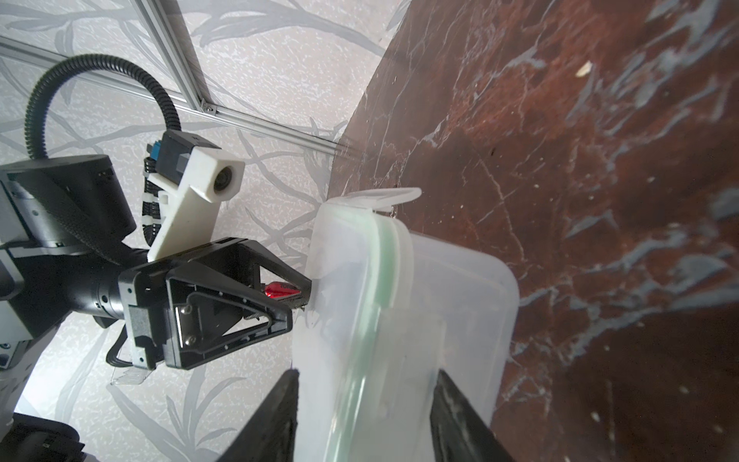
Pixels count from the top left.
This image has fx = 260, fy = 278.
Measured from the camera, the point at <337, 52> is 0.49 metres away.
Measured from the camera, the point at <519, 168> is 0.13 metres away.
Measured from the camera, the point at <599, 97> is 0.10 metres away.
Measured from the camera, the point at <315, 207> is 0.83 metres away.
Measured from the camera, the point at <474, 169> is 0.16 metres away.
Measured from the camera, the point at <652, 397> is 0.07 metres away.
